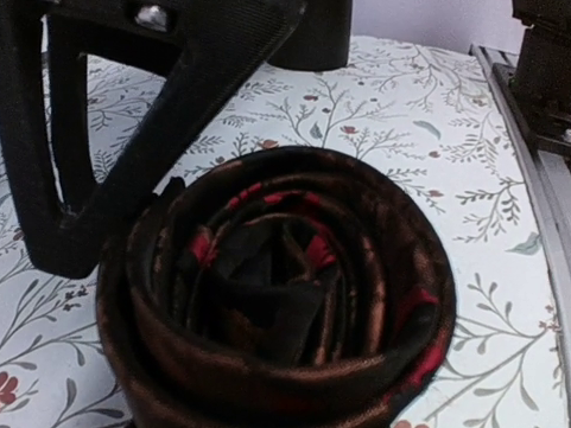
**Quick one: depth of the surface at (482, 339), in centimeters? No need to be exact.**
13 cm.

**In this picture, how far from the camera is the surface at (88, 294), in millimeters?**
143 mm.

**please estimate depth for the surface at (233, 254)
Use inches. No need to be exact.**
3 in.

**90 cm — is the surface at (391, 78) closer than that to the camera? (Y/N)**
Y.

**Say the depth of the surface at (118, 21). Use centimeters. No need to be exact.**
6 cm.

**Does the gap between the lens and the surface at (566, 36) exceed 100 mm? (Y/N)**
Y.

